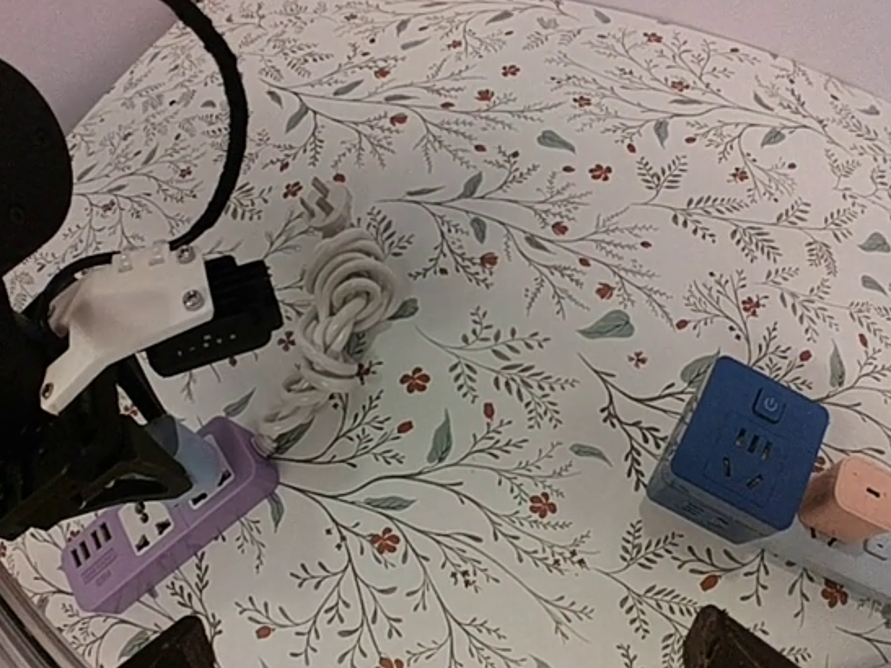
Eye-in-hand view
Along the approach direction, how far must the gripper still advance to reach the blue plug at (735, 466)? Tell me briefly. Answer: 101 mm ahead.
need to line the fingers up with the blue plug at (735, 466), which way, left or right? Tell me briefly. Answer: Right for the blue plug at (735, 466).
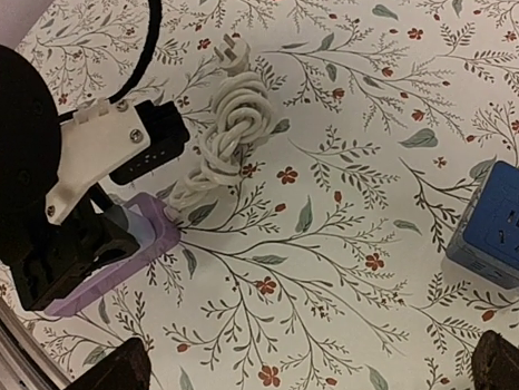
Along the approach direction, how far must the gripper still advance to reach the blue plug at (507, 235)? Tell me briefly. Answer: 101 mm ahead.
need to line the fingers up with the blue plug at (507, 235), which way, left or right? Tell me briefly. Answer: Right for the blue plug at (507, 235).
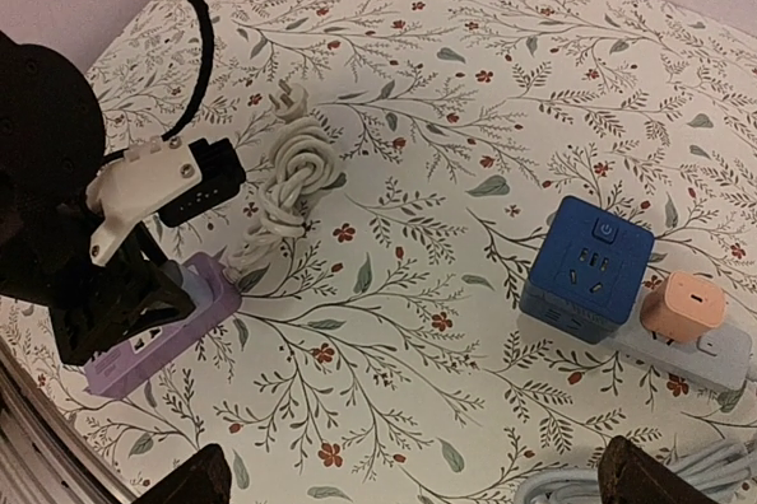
Along the approach direction, how far must the gripper still advance to reach the blue plug at (584, 279)? Tell me briefly. Answer: 125 mm ahead.
need to line the fingers up with the blue plug at (584, 279), which way, left or right? Tell me briefly. Answer: Right for the blue plug at (584, 279).
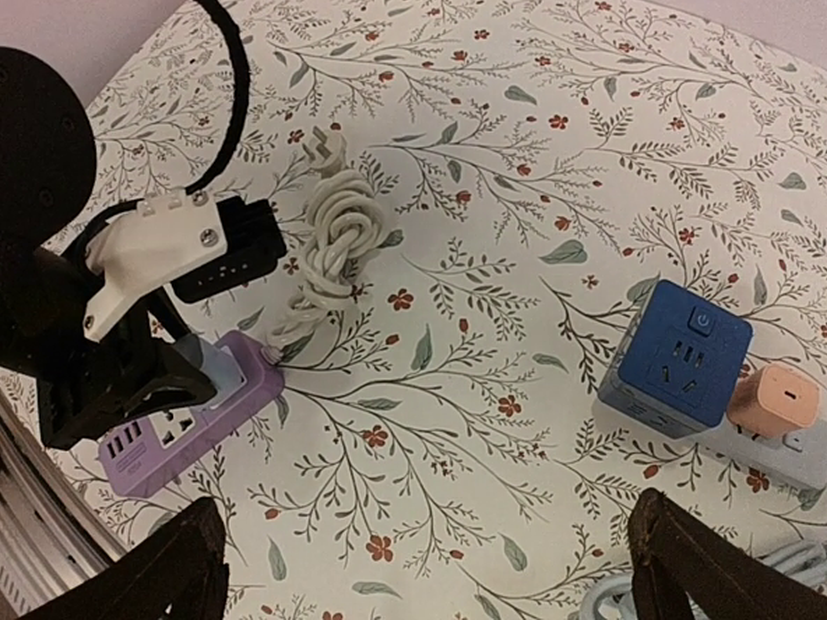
Along the approach direction, how far must the gripper still advance to reach the blue plug at (672, 374)? Tell me briefly. Answer: 101 mm ahead.
need to line the fingers up with the blue plug at (672, 374), which way, left or right? Tell me briefly. Answer: Right for the blue plug at (672, 374).
